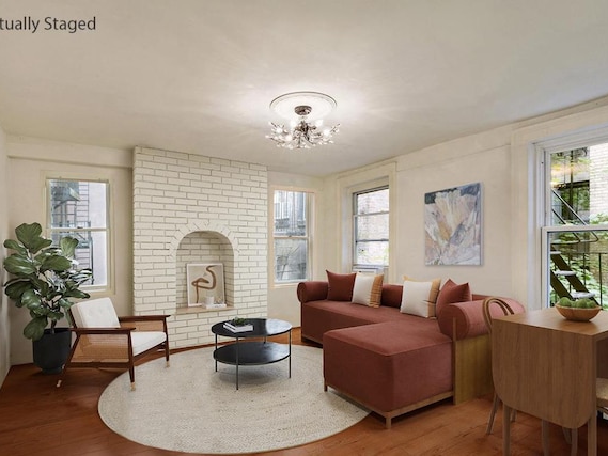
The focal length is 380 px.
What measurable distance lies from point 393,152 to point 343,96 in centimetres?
198

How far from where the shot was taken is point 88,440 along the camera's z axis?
2.53 meters

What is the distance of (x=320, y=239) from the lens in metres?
6.36

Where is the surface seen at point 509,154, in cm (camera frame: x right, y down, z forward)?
(202, -73, 372)

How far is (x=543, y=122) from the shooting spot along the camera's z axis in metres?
3.42

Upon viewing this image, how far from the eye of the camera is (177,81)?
2.73m

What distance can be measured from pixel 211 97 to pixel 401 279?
324 cm

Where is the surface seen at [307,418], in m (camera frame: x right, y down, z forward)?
(0.02, 1.40, 2.80)

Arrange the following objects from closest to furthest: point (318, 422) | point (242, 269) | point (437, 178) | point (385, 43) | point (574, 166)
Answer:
point (385, 43) < point (318, 422) < point (574, 166) < point (437, 178) < point (242, 269)

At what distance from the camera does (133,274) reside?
15.7 ft

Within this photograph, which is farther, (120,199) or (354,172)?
(354,172)

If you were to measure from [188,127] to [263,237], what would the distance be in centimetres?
217

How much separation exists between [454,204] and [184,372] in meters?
3.39

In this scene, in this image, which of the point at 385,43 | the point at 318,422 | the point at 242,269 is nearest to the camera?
the point at 385,43

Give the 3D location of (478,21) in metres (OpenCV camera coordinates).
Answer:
(0.92, -1.09, 2.00)

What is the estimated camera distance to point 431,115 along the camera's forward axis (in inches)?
137

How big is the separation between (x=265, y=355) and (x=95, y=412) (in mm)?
1417

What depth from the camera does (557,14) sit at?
194cm

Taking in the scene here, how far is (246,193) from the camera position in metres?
5.42

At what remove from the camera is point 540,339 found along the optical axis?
208cm

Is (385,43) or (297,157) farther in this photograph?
(297,157)

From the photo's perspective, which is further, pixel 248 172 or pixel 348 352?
pixel 248 172

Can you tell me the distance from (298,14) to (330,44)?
0.34 m
